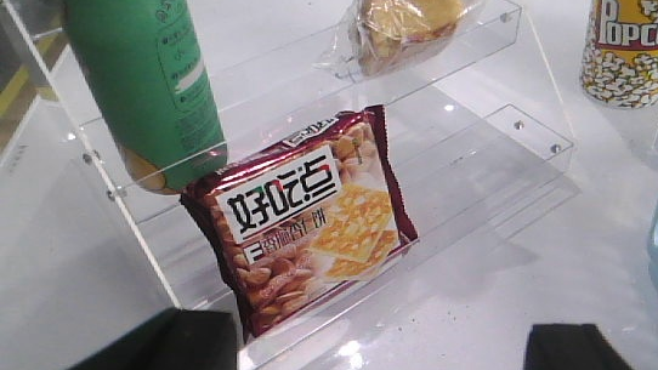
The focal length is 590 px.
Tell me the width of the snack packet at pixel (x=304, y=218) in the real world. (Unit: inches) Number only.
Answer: 5.2
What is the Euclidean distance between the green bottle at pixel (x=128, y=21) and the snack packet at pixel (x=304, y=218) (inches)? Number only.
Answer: 5.9
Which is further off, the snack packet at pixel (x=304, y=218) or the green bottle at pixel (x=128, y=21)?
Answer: snack packet
